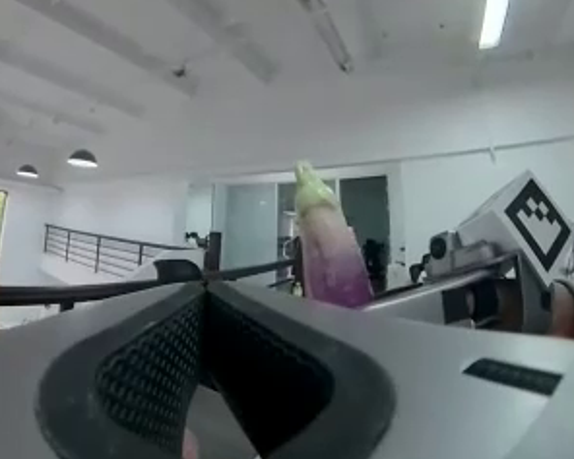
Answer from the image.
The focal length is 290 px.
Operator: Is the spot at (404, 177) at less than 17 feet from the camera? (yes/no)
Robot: Yes
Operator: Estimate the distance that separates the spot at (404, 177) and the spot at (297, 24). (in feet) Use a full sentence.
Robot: distance from the spot at (404, 177) to the spot at (297, 24) is roughly 6.5 feet
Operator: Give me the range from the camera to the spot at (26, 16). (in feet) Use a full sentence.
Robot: The spot at (26, 16) appears at a camera distance of 5.9 feet.
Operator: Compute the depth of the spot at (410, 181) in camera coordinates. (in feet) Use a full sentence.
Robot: The camera's distance to the spot at (410, 181) comes out to 10.1 feet.
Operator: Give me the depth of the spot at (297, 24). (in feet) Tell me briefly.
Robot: The spot at (297, 24) is at a depth of 8.5 feet.
